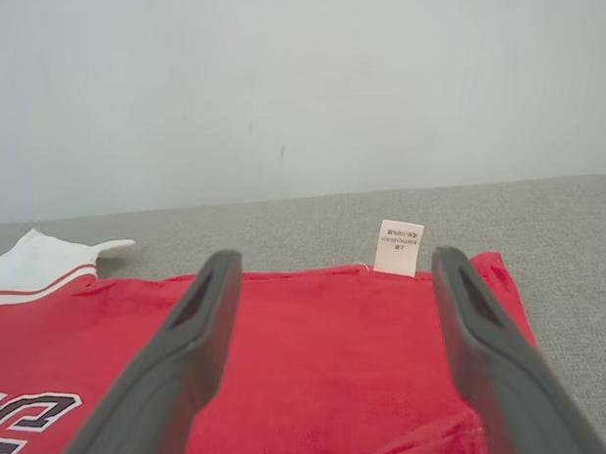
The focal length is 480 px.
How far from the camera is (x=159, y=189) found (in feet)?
2.183

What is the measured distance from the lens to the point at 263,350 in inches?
10.09

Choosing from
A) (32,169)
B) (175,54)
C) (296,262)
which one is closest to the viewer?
(296,262)

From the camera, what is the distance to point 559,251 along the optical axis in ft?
0.978

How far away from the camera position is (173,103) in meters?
0.611

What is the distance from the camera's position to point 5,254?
422 millimetres

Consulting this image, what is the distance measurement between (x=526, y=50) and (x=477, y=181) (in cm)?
15.8

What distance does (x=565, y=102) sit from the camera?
1.733 feet

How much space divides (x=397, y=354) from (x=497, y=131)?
0.411 m

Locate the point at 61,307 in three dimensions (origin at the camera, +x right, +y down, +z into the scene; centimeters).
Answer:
(-15.2, 5.1, 31.8)

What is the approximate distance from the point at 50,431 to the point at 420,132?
18.84 inches

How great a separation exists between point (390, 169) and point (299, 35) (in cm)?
18.8

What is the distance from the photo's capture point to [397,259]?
11.14 inches

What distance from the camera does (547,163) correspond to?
1.839 ft

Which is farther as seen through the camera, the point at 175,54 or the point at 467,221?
the point at 175,54

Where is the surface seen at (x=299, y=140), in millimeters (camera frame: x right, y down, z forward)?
(-2, -108, 603)

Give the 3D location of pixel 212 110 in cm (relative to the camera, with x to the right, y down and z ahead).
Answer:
(-10.7, -14.1, 60.6)

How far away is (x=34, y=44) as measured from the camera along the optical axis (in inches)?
23.91

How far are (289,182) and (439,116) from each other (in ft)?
0.669

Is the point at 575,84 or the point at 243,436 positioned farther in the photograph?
the point at 575,84

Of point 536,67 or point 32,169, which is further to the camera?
point 32,169

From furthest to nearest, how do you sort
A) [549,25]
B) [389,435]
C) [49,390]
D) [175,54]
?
[175,54]
[549,25]
[49,390]
[389,435]

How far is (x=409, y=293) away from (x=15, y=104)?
0.594 metres
